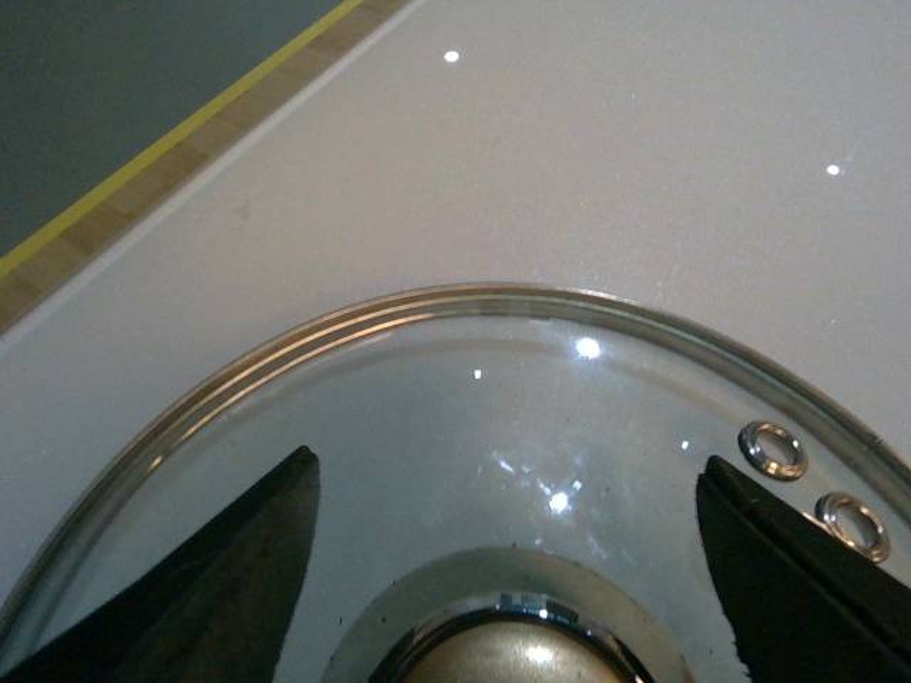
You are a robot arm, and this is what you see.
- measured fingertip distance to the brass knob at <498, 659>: 1.4 inches
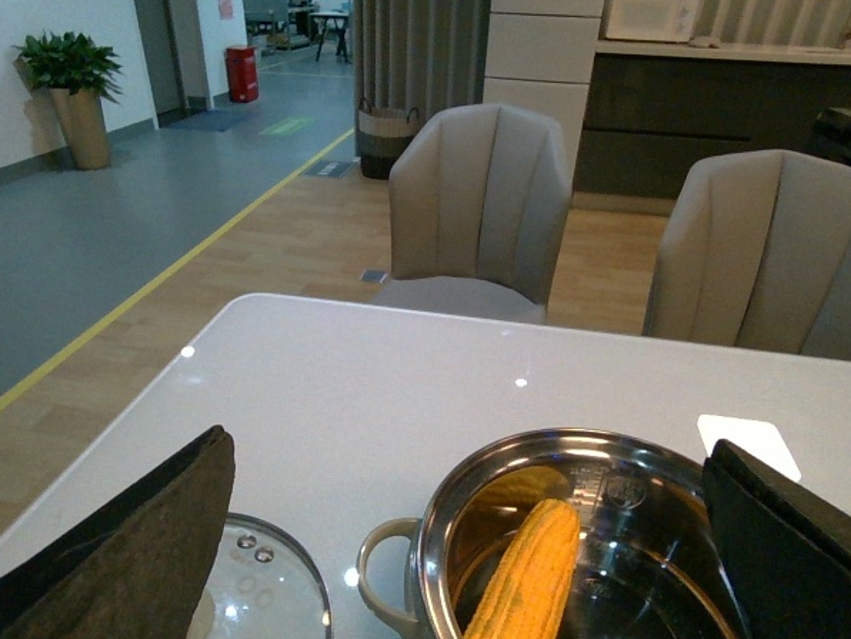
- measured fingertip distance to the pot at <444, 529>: 10.8 inches
